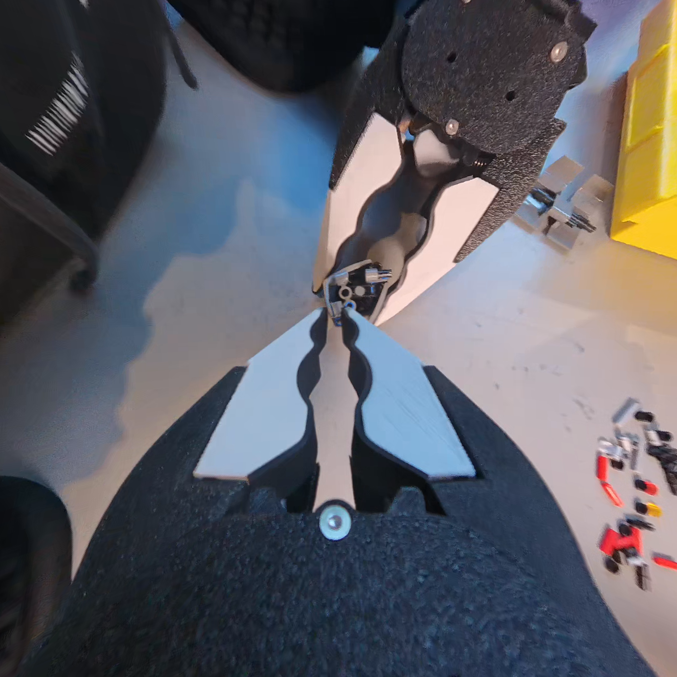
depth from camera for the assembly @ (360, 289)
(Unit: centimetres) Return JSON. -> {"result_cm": 17.8}
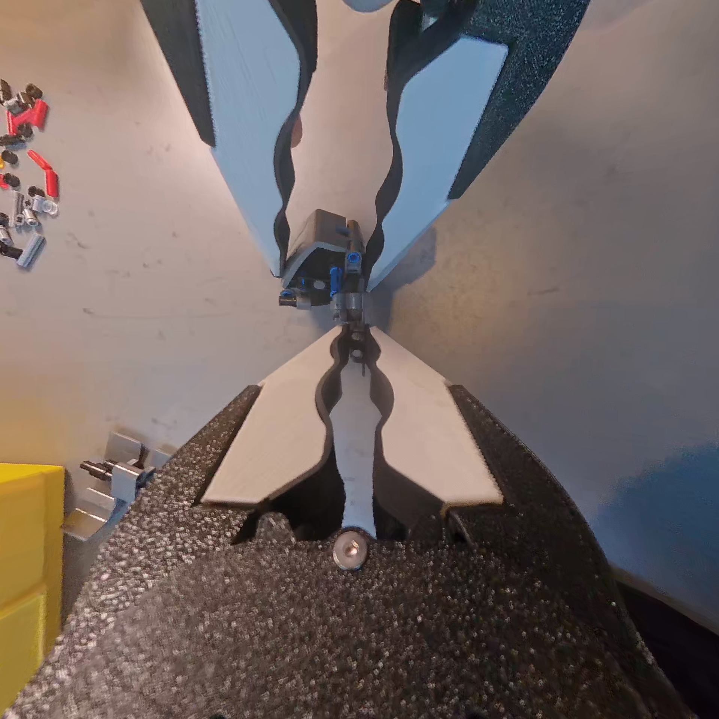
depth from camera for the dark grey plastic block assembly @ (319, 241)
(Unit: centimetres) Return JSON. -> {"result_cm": 13.1}
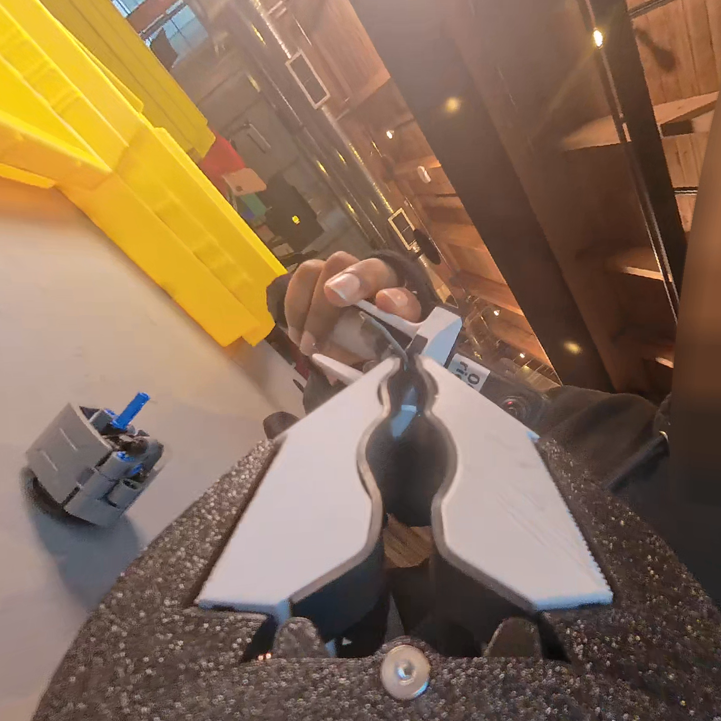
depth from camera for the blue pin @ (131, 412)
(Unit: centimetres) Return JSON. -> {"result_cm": 18.8}
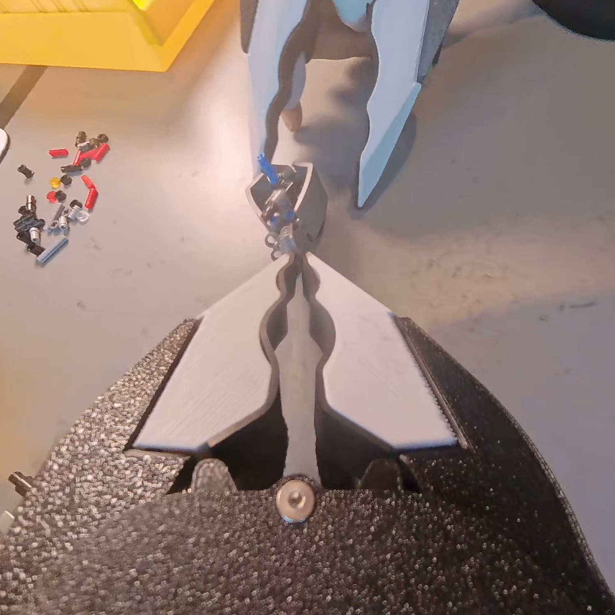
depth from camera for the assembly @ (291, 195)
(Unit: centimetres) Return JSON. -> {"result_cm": 16.4}
